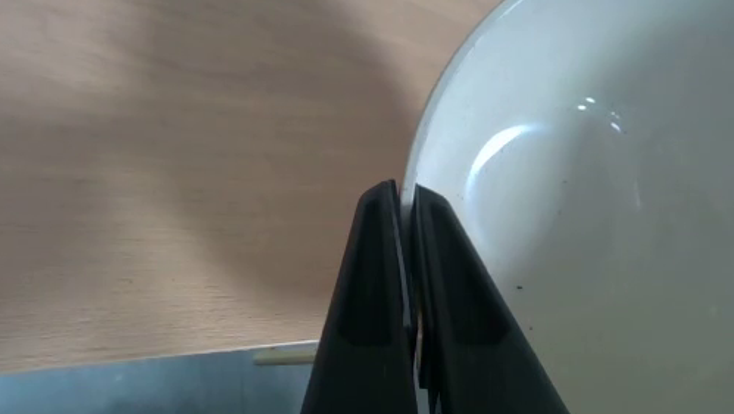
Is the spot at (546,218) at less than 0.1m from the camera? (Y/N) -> N
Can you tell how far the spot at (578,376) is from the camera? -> 0.154m
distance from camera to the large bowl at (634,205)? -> 0.171m
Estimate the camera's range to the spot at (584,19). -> 0.139m
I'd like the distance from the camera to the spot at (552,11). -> 0.132m
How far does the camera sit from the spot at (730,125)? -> 0.154m
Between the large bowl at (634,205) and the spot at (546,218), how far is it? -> 0.033m
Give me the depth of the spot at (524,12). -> 0.128m
